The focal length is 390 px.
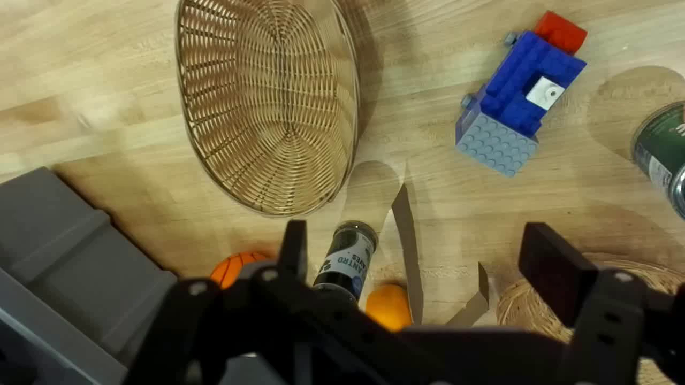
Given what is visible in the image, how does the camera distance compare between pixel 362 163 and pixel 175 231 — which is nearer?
pixel 362 163

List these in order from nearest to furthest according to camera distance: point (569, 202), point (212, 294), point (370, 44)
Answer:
point (212, 294) → point (370, 44) → point (569, 202)

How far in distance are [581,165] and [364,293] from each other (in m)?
0.267

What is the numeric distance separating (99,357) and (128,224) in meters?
0.178

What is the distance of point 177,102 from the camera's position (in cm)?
41.2

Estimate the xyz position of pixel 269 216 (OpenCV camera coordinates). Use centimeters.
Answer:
(-7.3, 2.3, 38.9)

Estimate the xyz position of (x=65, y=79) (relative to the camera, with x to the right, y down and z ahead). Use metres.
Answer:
(-0.306, -0.125, 0.434)

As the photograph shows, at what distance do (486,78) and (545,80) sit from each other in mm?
78

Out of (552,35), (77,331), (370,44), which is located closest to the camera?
(552,35)

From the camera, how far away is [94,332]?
17.14 inches

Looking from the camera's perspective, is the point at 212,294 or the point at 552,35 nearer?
the point at 212,294

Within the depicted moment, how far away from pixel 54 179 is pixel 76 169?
0.097 feet

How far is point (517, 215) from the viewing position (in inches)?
14.82

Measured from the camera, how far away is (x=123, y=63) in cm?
40.4

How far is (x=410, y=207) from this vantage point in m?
0.402

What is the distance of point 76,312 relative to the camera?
0.434m

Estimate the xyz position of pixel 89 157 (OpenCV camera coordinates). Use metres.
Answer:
(-0.314, -0.044, 0.486)

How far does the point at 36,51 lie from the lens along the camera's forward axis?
425mm

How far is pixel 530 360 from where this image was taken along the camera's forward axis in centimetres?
8.5

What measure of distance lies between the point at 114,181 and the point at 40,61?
151mm

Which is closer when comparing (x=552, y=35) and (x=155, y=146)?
(x=552, y=35)

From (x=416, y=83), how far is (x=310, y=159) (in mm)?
126

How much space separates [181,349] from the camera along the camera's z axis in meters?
0.084
